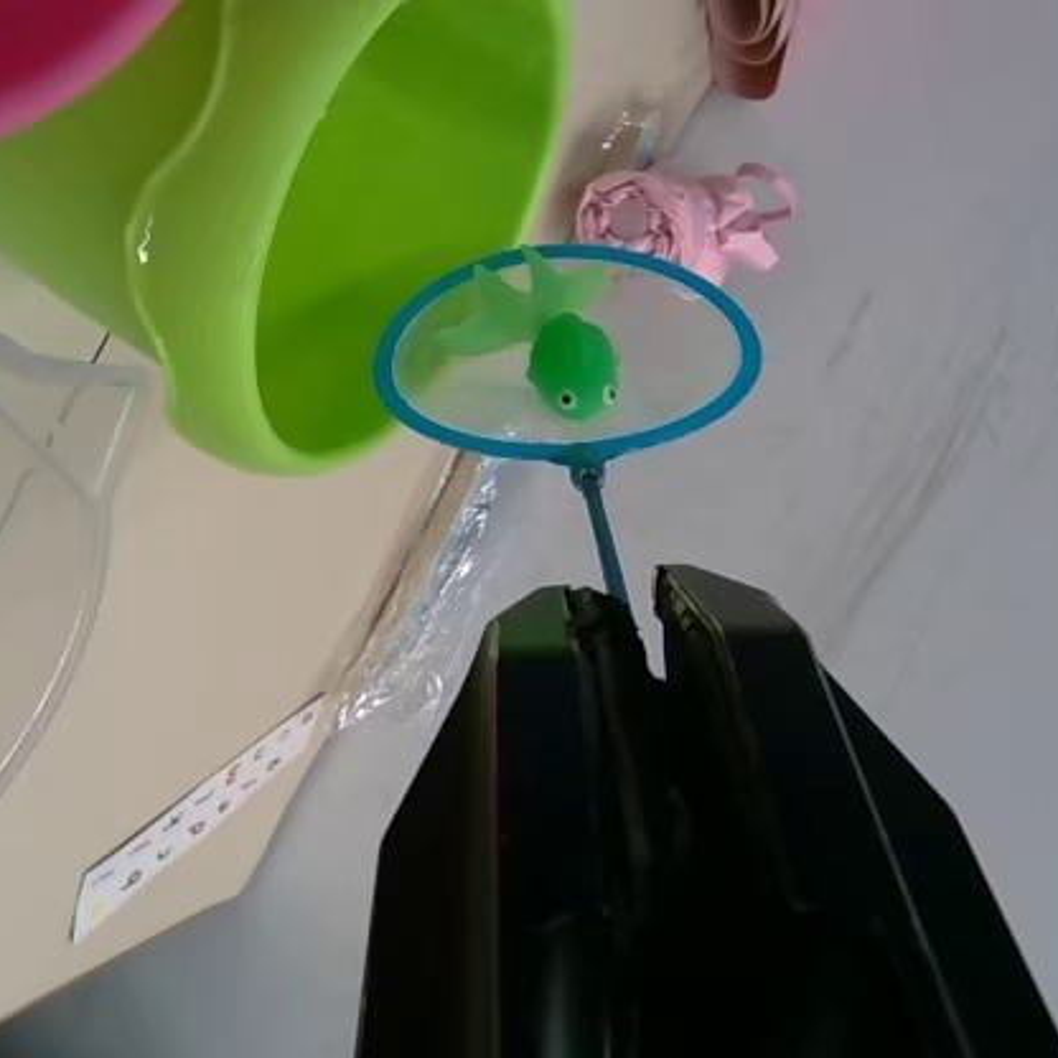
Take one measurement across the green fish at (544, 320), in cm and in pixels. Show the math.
True size ≈ 3.4 cm
Opposite edges: (472, 282), (617, 360)
Apparent size = sqrt((617 - 472)^2 + (360 - 282)^2) = 165 px
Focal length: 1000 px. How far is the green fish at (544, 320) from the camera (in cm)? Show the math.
Depth = focal length * true size / apparent size = 1000 * 3.4 / 165 = 20.6 cm
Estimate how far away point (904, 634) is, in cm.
65.6
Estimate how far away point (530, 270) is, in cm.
20.4
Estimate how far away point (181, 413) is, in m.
0.20
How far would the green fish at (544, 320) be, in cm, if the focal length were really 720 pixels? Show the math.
Depth = focal length * true size / apparent size = 720 * 3.4 / 165 = 14.8 cm
